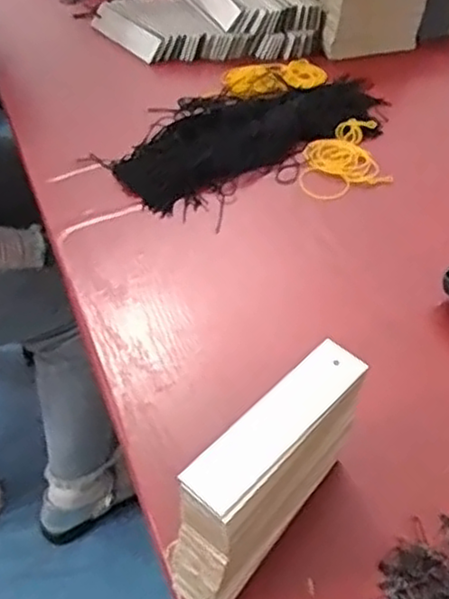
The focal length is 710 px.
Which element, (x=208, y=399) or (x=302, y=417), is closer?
(x=302, y=417)

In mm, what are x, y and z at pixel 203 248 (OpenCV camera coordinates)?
(-17, -45, 612)

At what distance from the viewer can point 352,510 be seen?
45.7 centimetres

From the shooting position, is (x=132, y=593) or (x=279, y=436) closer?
(x=279, y=436)

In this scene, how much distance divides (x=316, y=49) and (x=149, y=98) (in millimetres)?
231

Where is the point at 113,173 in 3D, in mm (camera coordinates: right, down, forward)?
(-106, -122, 683)

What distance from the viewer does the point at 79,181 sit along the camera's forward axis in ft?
2.205

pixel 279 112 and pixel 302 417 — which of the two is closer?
pixel 302 417

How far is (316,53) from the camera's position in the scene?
85.0cm

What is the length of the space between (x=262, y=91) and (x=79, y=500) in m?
0.741

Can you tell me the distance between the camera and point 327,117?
0.727 metres

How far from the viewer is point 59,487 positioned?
3.885ft

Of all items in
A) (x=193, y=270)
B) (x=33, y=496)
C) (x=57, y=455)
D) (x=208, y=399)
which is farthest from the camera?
(x=33, y=496)

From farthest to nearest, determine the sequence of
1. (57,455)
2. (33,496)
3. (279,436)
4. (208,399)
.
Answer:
(33,496)
(57,455)
(208,399)
(279,436)

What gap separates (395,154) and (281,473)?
1.446 feet

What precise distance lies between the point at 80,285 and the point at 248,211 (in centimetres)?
16.8

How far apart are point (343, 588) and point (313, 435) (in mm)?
90

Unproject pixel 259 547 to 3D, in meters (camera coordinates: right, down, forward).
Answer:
(0.021, 0.139, 0.425)

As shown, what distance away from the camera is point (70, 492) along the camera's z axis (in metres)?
1.188

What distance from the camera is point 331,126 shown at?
72.8cm

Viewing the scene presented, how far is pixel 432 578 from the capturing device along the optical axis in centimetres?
42.5

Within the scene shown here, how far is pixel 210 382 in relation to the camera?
52.8 centimetres

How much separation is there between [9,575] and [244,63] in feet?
2.877
